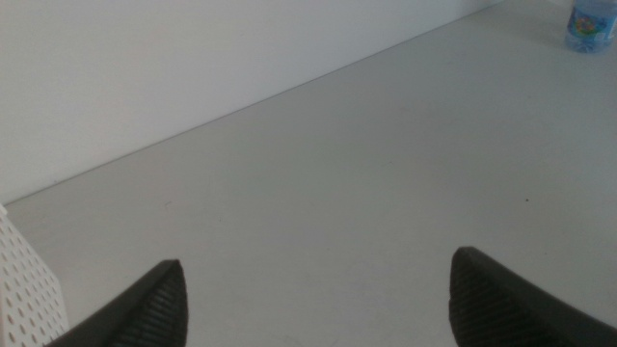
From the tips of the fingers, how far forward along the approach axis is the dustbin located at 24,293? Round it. 21 centimetres
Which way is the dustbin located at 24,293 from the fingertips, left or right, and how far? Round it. left 24 centimetres
